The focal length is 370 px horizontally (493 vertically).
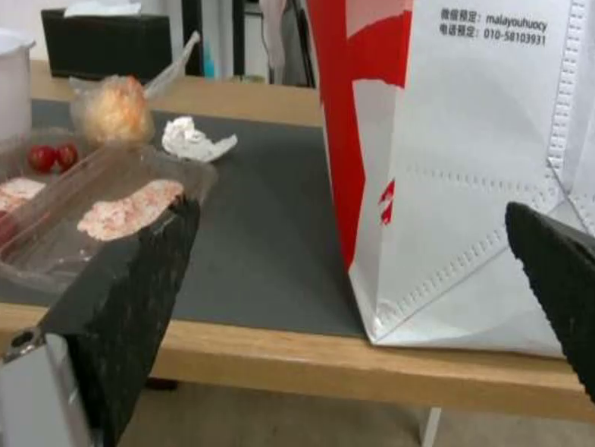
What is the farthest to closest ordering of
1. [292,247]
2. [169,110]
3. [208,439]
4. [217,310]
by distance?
[208,439]
[169,110]
[292,247]
[217,310]

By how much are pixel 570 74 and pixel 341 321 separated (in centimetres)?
18.6

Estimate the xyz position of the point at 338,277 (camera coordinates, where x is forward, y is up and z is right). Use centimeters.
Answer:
(31.4, -3.4, 3.5)

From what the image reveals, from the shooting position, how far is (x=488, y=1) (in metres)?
0.19

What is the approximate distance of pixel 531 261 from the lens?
107 millimetres

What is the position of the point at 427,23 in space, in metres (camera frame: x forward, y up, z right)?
(0.201, 0.085, 0.074)

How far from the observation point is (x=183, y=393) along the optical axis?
1.22 m

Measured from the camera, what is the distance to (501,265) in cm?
22.5

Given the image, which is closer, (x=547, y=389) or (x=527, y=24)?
(x=527, y=24)

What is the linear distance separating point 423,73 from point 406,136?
2.8 cm

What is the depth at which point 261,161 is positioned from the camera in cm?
50.1

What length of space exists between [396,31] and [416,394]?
6.92 inches

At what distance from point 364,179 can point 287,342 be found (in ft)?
0.32

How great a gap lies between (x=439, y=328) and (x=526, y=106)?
11.6 centimetres

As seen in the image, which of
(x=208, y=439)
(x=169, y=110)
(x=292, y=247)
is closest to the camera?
(x=292, y=247)

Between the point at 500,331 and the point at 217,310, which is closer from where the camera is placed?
the point at 500,331

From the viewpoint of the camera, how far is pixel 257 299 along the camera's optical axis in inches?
11.37

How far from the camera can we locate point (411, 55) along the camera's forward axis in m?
0.21

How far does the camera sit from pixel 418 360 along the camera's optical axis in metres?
0.25

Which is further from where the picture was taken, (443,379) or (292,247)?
(292,247)

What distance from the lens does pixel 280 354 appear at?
9.82 inches

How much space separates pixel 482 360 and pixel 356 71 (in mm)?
171

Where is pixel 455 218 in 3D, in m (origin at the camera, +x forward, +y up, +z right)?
(0.223, 0.002, 0.099)
